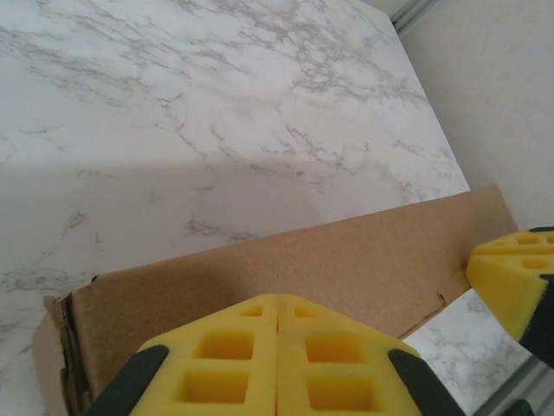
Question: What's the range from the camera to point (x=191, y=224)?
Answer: about 282 millimetres

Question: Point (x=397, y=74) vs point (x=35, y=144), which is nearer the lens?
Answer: point (x=35, y=144)

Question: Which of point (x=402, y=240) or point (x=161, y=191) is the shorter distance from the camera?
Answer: point (x=402, y=240)

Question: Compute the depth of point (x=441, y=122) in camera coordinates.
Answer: about 731 millimetres

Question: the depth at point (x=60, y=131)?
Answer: about 250 millimetres

